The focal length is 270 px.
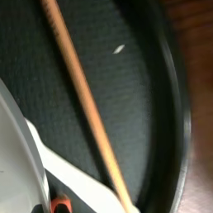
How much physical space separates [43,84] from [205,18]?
13.0 centimetres

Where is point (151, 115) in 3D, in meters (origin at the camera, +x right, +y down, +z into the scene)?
(0.032, 0.007, 0.208)

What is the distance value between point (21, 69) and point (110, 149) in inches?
3.19

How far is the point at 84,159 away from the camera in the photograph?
0.19 m

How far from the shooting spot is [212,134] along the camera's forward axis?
24.1 cm

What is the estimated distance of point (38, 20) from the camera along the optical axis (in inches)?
6.49

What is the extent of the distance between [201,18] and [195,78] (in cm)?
4.3

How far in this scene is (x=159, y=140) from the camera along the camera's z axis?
212mm

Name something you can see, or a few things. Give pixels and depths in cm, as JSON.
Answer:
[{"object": "chopstick", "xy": [83, 98], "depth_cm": 17.9}]

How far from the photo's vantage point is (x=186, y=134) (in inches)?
8.02

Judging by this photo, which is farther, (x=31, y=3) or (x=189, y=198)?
(x=189, y=198)

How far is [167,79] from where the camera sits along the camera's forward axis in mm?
195

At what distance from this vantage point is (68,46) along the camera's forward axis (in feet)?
0.55

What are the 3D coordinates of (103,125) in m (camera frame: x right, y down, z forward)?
(-0.003, 0.013, 0.195)

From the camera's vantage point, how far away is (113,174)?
0.19m

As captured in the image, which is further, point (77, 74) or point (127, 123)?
point (127, 123)

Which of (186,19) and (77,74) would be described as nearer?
(77,74)

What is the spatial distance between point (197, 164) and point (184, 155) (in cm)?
4.3
